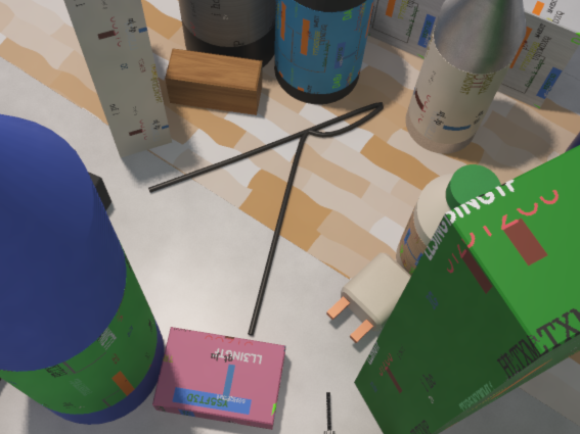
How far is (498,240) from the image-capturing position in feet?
0.803

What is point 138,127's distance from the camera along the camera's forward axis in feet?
1.749

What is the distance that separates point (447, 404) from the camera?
0.337m

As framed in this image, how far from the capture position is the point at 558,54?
1.749 ft

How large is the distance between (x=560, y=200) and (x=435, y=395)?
13.3 centimetres

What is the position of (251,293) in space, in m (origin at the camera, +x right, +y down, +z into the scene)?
(-0.027, 0.053, 0.522)

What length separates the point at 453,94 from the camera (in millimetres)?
502

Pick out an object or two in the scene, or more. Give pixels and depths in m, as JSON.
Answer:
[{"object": "bottle", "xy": [471, 50], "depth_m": 0.460}, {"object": "plug", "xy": [372, 294], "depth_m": 0.498}, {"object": "box", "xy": [543, 271], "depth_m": 0.241}]

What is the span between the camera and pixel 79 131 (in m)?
0.570

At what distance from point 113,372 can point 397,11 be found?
347 millimetres

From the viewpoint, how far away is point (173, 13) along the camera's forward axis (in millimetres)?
618

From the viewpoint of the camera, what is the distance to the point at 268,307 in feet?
1.701

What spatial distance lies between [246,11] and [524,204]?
32.8cm

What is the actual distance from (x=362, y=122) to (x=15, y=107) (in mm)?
267

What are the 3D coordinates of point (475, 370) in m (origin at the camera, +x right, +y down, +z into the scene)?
(0.071, 0.059, 0.287)
